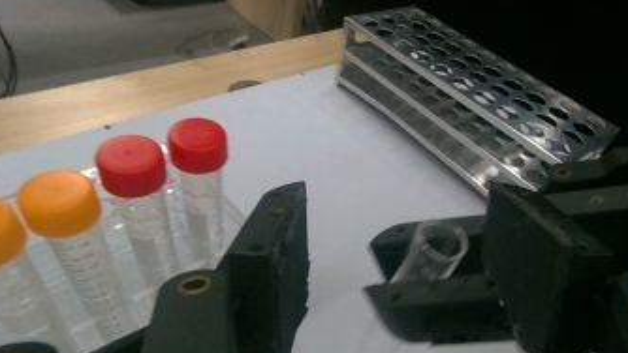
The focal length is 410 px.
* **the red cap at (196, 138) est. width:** 20 mm
